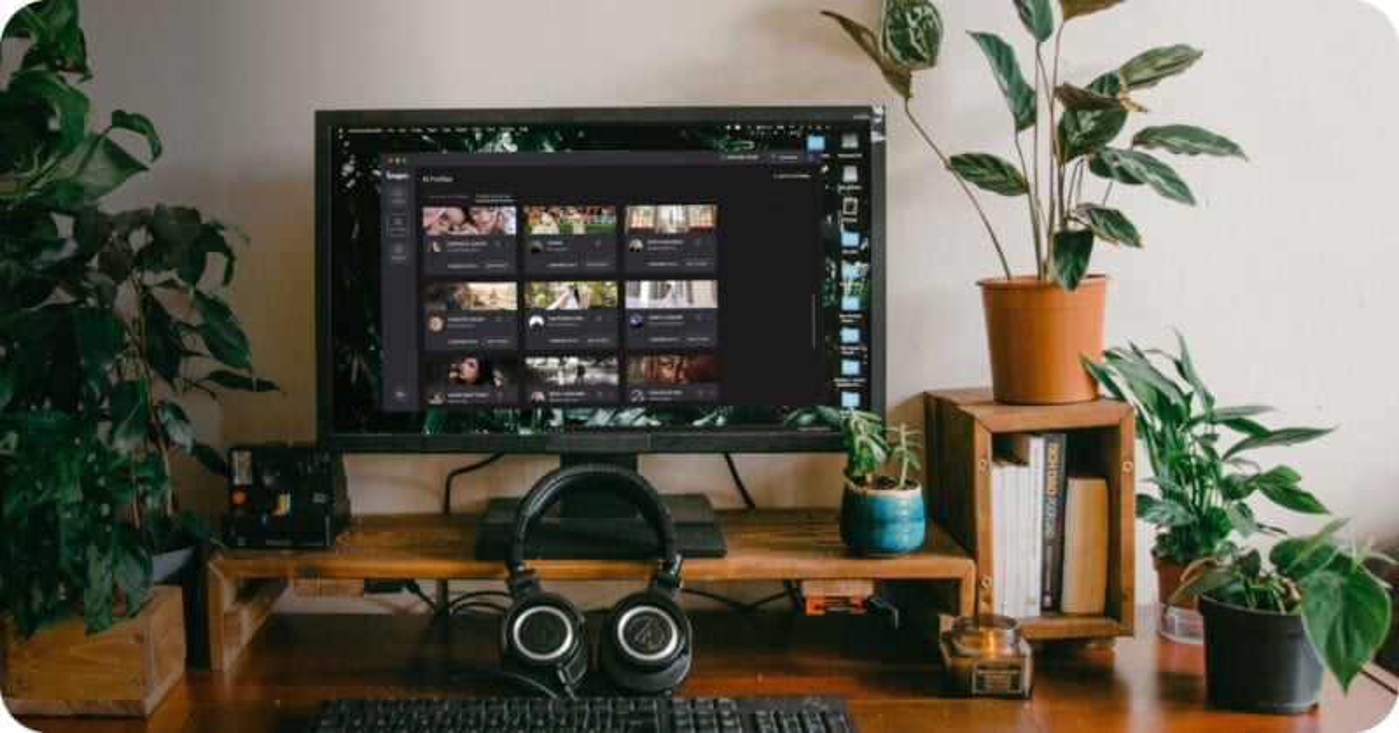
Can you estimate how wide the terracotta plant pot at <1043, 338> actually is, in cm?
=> Approximately 11.5 centimeters.
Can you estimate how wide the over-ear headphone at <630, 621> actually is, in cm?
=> Approximately 16.5 centimeters.
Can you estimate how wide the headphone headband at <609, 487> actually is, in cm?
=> Approximately 14.0 centimeters.
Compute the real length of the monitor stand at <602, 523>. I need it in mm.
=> Approximately 230 millimeters.
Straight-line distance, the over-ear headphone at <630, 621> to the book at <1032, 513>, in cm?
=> Approximately 40.9 centimeters.
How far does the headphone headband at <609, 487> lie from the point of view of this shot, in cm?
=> Approximately 167.8 centimeters.
